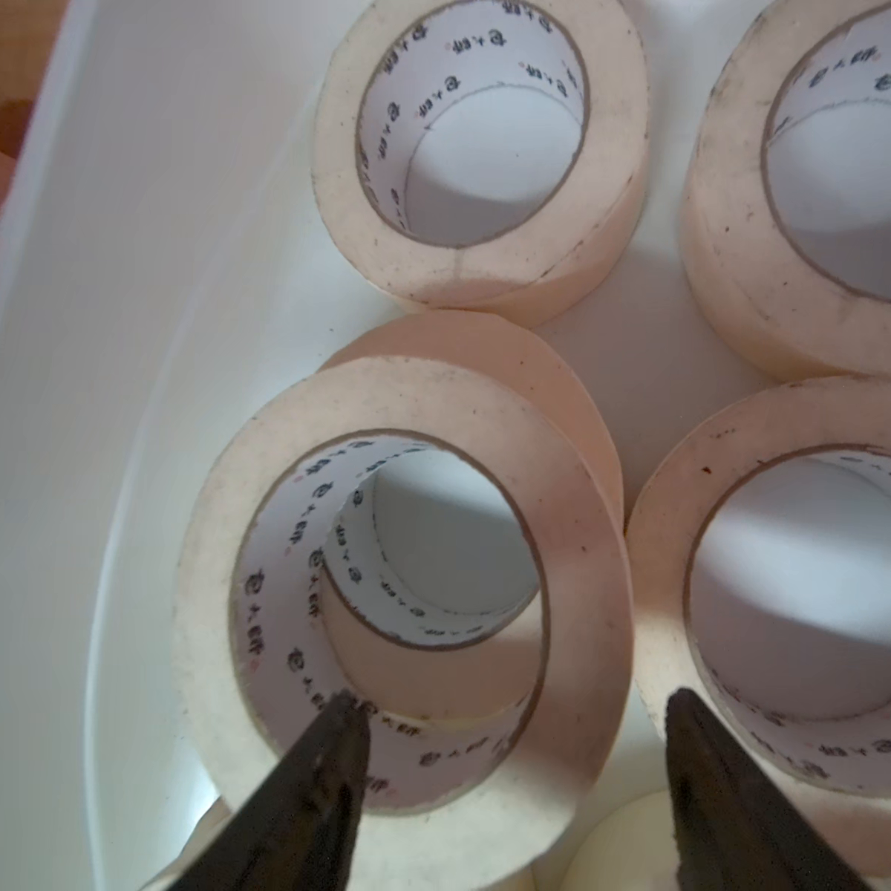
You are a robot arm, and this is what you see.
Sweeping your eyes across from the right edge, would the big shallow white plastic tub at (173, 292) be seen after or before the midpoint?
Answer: after
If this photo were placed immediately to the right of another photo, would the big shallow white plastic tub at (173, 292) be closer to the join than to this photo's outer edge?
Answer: yes
